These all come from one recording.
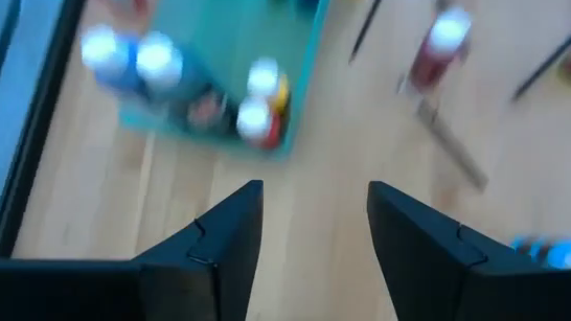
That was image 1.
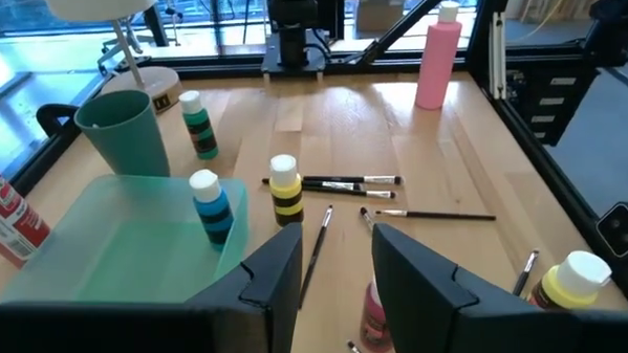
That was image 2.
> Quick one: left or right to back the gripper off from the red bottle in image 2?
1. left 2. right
2
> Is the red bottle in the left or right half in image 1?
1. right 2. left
1
